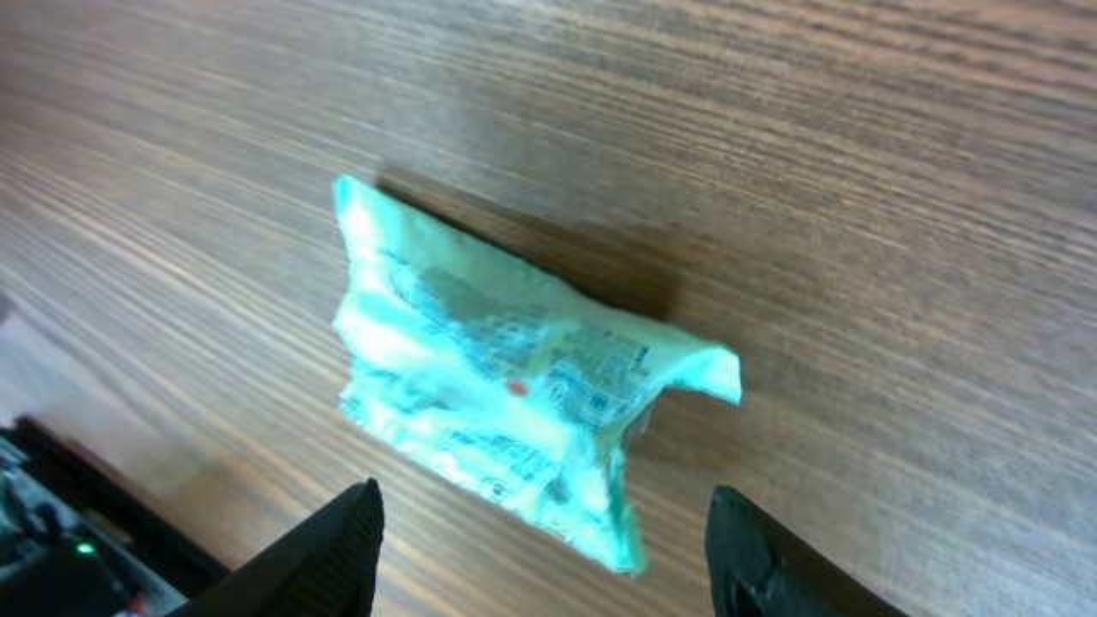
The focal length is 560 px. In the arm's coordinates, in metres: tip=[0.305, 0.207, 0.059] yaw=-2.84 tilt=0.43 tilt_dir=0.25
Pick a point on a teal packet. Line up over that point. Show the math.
Teal packet: pixel (508, 374)
Going straight down, the gripper lands at: (604, 415)
Error right in the picture ≈ -0.026 m
Error up in the picture ≈ 0.002 m
Picture right, in the arm's axes = (cos(yaw), sin(yaw)) = (cos(-2.84), sin(-2.84)) = (-0.955, -0.297)
Picture up, in the arm's axes = (-sin(yaw), cos(yaw)) = (0.297, -0.955)
Move = error right × picture right + error up × picture up = -0.026 × (-0.955, -0.297) + 0.002 × (0.297, -0.955) = (0.025, 0.006) m
Goal = tip + move = (0.305, 0.207) + (0.025, 0.006) = (0.330, 0.213) m
Distance to move = √(0.025² + 0.006²) = 0.026 m
Lined up already (within 0.02 m)? 0.026 ≥ 0.02, so no
